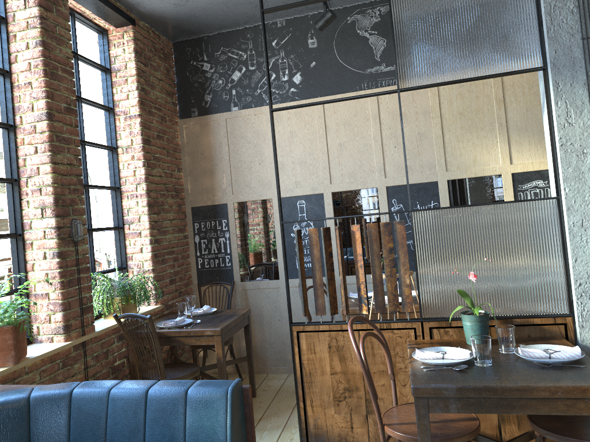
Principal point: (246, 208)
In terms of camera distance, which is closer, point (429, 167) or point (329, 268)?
point (329, 268)

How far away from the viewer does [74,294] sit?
126 inches

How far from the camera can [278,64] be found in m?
4.79

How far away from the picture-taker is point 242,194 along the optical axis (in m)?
4.86

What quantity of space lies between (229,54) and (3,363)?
3435 millimetres

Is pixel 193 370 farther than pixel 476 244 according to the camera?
Yes

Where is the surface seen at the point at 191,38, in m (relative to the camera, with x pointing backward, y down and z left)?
(-5.02, -1.68, 0.56)

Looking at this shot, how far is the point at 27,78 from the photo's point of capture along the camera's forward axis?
3156mm

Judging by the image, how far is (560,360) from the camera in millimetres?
2171

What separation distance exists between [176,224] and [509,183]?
291 cm

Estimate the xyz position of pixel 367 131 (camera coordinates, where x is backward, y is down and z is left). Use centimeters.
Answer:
(-454, -68, -108)

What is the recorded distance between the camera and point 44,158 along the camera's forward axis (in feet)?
10.2

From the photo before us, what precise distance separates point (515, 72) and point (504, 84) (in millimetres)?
1822

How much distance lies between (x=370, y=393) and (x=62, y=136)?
2.37m

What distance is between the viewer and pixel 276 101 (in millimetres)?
4793

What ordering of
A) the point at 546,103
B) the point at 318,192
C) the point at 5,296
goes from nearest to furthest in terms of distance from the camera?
the point at 546,103 < the point at 5,296 < the point at 318,192

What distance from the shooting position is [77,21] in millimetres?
4034

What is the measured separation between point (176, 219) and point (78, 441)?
113 inches

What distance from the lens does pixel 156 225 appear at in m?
4.37

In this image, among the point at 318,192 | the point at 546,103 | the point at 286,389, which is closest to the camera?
the point at 546,103

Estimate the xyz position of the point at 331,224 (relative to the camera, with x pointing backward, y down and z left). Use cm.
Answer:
(-462, 15, -77)

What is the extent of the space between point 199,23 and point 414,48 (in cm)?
250
